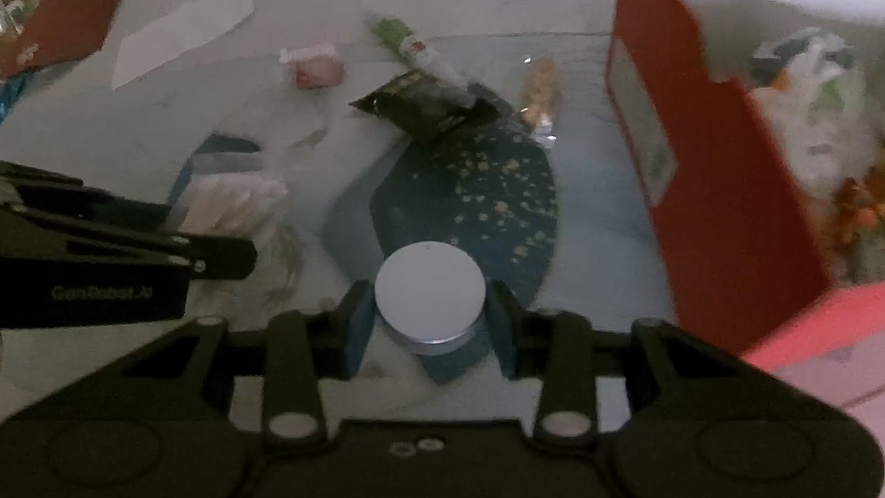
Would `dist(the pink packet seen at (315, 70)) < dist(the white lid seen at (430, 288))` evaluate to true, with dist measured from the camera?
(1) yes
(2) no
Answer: (2) no
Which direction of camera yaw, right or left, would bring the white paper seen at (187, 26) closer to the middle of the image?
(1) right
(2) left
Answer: (2) left
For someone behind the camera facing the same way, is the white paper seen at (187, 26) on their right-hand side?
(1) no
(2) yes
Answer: (1) no
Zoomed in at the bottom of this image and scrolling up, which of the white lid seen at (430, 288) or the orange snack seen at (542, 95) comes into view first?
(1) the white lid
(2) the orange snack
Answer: (1) the white lid
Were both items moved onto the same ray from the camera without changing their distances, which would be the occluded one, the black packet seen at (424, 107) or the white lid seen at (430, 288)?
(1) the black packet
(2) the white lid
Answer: (1) the black packet
